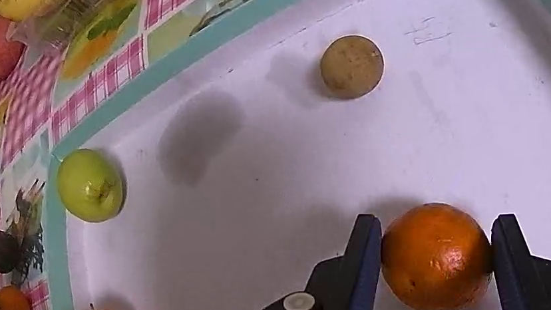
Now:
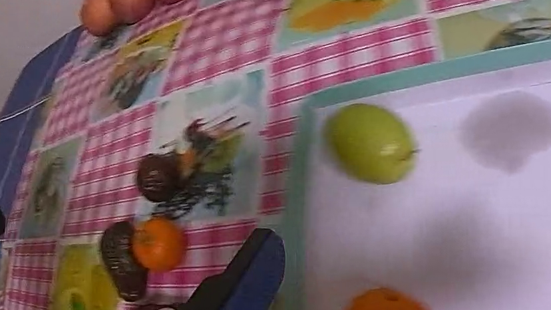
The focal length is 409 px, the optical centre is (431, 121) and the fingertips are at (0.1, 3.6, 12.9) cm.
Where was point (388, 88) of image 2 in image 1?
[102, 125]
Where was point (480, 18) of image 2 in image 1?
[183, 19]
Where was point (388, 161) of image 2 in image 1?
[91, 201]
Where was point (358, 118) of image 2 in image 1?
[64, 167]
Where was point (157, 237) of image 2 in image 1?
[5, 304]
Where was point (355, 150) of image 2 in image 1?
[68, 198]
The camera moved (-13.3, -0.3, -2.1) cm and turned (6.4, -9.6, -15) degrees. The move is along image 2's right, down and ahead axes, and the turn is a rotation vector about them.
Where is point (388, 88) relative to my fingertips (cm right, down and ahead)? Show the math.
Same point in image 1: (102, 125)
Lens distortion: too large to triangulate
Estimated depth ≈ 23.1 cm
Right of the camera = (x − centre x) × depth / focal length = (388 − 431) × 23.1 / 409 = -2.4 cm
Down from the camera = (y − centre y) × depth / focal length = (88 − 121) × 23.1 / 409 = -1.9 cm
Offset = (right, down, depth) − fingertips = (-2.4, -1.9, 23.1) − (0.1, 3.6, 12.9) = (-2.5, -5.5, 10.2) cm
Between the fingers? no
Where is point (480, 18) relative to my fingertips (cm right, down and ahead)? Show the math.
Same point in image 1: (183, 19)
Lens distortion: too large to triangulate
Estimated depth ≈ 26.6 cm
Right of the camera ≈ 3.3 cm
Down from the camera ≈ -6.9 cm
Offset = (right, down, depth) − fingertips = (3.3, -6.9, 26.6) − (0.1, 3.6, 12.9) = (3.2, -10.5, 13.7) cm
Between the fingers? no
